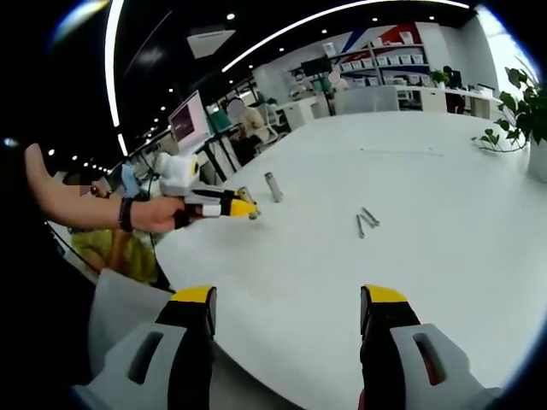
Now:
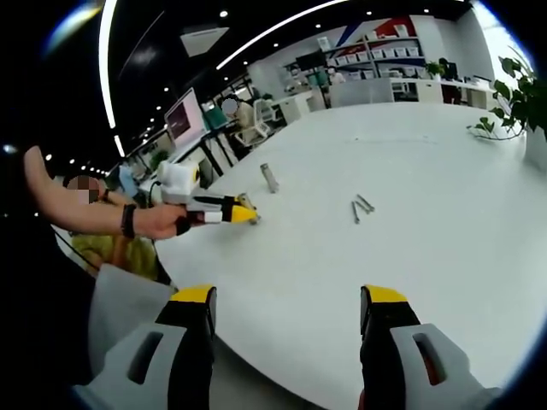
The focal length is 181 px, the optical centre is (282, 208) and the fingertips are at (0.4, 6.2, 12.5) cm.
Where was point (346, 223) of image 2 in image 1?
[350, 234]
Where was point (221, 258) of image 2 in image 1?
[222, 259]
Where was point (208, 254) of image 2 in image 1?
[208, 256]
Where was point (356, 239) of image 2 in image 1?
[360, 251]
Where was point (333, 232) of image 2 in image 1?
[337, 244]
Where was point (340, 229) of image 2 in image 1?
[344, 239]
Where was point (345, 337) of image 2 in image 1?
[344, 342]
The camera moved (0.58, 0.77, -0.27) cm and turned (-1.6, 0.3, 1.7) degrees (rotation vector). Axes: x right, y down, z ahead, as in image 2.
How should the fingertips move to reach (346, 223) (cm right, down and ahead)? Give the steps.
Same point in image 1: (350, 234)
Lens distortion: small
Without the rotation = (350, 234) rotated by (1.6, -0.3, -1.7) degrees = (349, 227)
Shift in y = 227 - 223 = 4 px, too small to triangulate
Depth by eye ≈ 27.0 cm
Right of the camera ≈ 9.9 cm
Down from the camera ≈ 2.4 cm
Offset = (right, down, depth) - fingertips = (9.9, 2.4, 27.0) - (0.4, 6.2, 12.5) = (9.5, -3.8, 14.5) cm
Between the fingers? no
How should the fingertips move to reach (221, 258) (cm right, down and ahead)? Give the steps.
Same point in image 1: (222, 259)
Lens distortion: small
Without the rotation = (222, 259) rotated by (1.6, -0.3, -1.7) degrees = (223, 255)
Shift in y = 255 - 258 = -3 px, too small to triangulate
Depth by eye ≈ 31.6 cm
Right of the camera ≈ -11.4 cm
Down from the camera ≈ 9.3 cm
Offset = (right, down, depth) - fingertips = (-11.4, 9.3, 31.6) - (0.4, 6.2, 12.5) = (-11.8, 3.1, 19.1) cm
Between the fingers? no
